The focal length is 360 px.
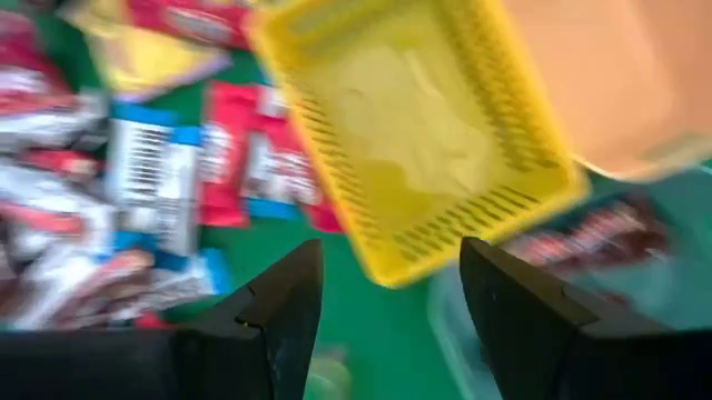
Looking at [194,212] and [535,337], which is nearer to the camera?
[535,337]

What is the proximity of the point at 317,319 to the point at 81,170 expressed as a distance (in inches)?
8.48

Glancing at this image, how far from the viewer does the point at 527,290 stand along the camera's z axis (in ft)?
0.234

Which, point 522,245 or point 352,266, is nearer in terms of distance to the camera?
point 522,245

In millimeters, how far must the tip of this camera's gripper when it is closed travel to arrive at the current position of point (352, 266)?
134

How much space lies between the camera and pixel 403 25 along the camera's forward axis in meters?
0.227

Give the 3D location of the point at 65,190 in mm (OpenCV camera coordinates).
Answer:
(-176, -6, 217)

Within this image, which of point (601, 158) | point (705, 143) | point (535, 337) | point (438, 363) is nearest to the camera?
point (535, 337)

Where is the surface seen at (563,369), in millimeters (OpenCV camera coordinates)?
(36, 29, 61)

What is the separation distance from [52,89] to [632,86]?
1.202 feet

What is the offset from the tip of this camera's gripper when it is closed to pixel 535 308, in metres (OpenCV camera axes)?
(0.024, 0.002, -0.041)

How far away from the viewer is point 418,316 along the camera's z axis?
23.9 centimetres

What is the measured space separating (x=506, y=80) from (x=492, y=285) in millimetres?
141

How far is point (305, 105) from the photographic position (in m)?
0.197

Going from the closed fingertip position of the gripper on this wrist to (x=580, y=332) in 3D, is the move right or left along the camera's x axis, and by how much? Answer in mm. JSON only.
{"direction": "right", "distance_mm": 25}

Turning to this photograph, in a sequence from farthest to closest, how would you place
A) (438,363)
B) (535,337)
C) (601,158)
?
(438,363) → (601,158) → (535,337)

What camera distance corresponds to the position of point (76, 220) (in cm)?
21.7

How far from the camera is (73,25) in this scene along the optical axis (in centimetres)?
24.3

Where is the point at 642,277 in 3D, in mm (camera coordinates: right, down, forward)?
(180, 48, 224)

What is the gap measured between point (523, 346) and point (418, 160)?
0.168 m

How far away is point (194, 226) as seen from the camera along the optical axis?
235 mm

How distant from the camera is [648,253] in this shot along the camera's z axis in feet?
0.649

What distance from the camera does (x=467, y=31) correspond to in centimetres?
20.0

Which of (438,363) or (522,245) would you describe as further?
(438,363)

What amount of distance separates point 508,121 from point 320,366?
19.2 cm

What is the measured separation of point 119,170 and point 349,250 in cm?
15.7

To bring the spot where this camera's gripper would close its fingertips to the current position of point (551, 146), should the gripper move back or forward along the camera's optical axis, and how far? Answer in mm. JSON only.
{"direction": "forward", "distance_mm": 69}
